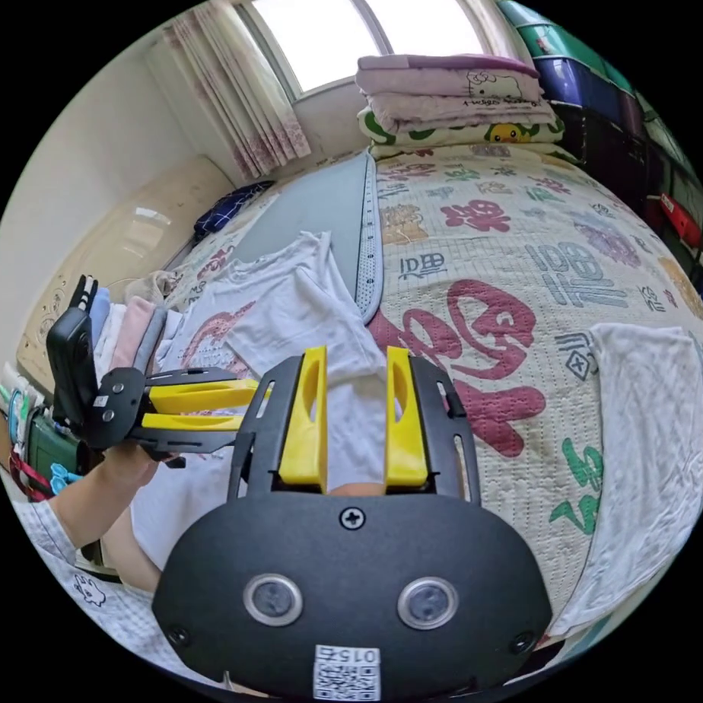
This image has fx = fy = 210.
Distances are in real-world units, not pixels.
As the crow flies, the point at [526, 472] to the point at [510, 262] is 305 mm.
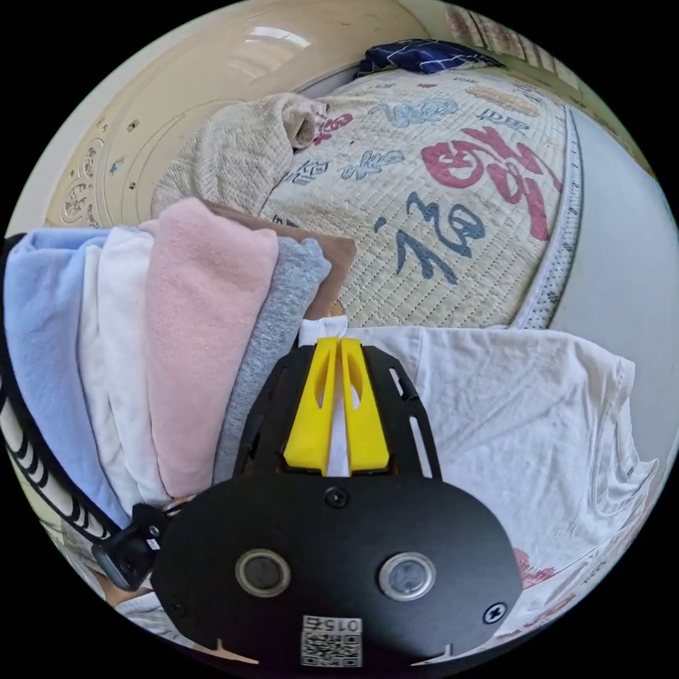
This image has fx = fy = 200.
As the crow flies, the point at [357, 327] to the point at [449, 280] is 112 mm.
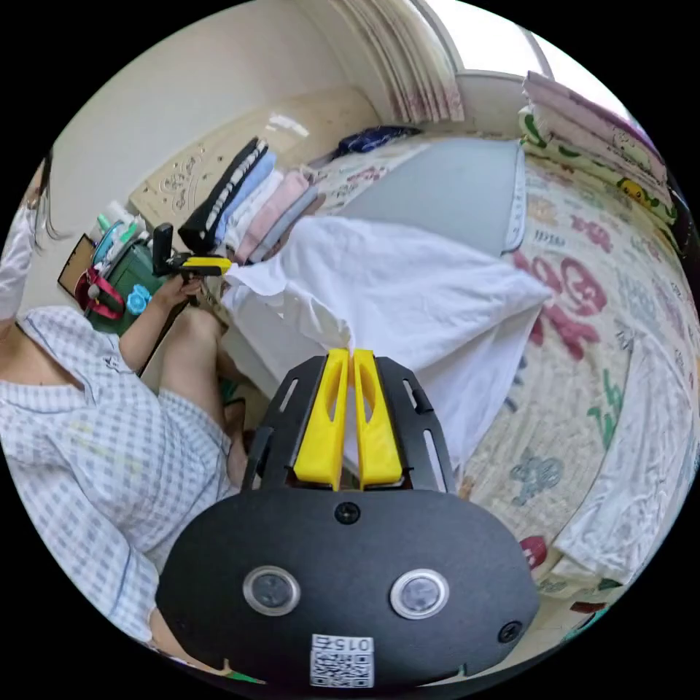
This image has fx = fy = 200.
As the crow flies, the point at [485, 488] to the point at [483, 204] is 628 mm.
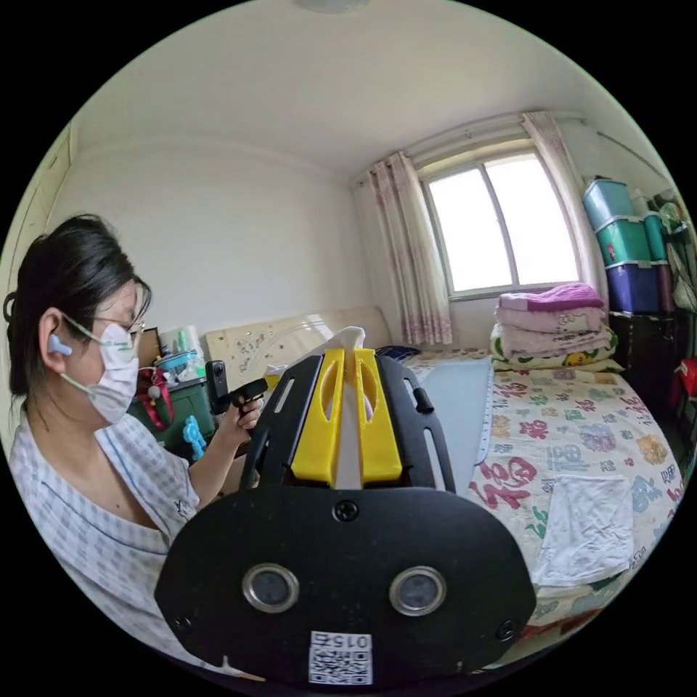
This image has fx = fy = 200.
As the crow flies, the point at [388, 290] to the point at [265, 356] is 1876 mm.
